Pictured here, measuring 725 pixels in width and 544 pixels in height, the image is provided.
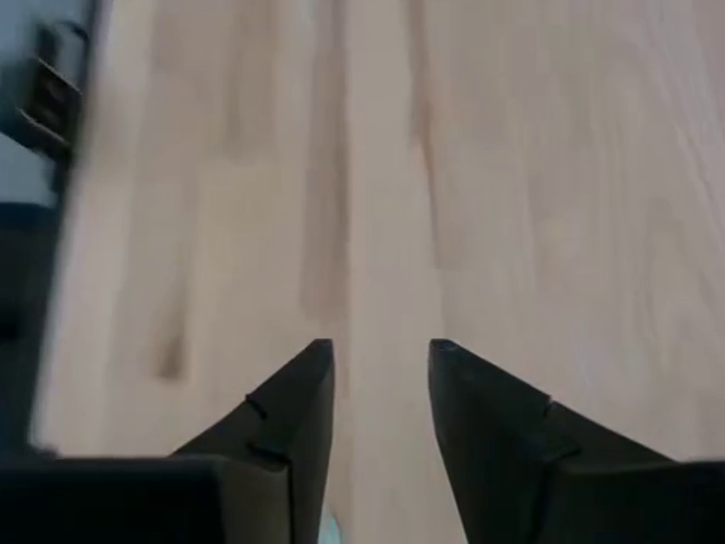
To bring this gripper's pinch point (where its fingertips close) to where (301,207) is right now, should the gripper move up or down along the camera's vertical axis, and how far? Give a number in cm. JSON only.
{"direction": "up", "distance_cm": 5.6}

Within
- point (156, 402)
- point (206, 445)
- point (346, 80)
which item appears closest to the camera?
point (206, 445)

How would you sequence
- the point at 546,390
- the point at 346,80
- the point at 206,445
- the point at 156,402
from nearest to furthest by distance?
the point at 206,445
the point at 546,390
the point at 156,402
the point at 346,80

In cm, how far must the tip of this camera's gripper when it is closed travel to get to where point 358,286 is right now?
15.4

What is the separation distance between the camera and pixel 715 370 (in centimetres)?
22.3

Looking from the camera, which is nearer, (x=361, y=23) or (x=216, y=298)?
(x=216, y=298)

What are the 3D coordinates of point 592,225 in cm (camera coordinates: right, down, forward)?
(11.5, -2.3, 25.0)

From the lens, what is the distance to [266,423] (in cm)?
6.6

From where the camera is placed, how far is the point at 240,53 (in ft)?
1.06

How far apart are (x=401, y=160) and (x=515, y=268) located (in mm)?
87

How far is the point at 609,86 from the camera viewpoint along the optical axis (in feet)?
0.88

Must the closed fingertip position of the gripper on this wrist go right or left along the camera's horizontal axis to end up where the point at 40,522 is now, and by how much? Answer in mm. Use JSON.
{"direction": "left", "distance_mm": 27}

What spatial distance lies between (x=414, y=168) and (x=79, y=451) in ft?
0.82

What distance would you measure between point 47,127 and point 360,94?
0.20 m

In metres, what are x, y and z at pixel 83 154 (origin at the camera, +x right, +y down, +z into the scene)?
(-0.192, -0.081, 0.323)

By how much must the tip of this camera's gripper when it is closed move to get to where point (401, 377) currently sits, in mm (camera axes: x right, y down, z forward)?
(15, 33, 136)

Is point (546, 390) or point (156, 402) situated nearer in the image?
point (546, 390)

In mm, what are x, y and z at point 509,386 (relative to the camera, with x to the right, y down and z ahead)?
(24, 19, 82)

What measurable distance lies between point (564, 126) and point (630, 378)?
0.438 ft

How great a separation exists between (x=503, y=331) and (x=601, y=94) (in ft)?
0.46

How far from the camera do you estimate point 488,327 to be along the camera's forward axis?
0.804 ft

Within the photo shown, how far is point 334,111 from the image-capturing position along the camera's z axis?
297 millimetres

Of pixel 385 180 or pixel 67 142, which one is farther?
pixel 67 142

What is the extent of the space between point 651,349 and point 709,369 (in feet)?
0.08

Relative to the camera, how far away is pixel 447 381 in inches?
3.60

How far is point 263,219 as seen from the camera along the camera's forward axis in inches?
11.22

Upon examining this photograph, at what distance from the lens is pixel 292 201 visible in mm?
285
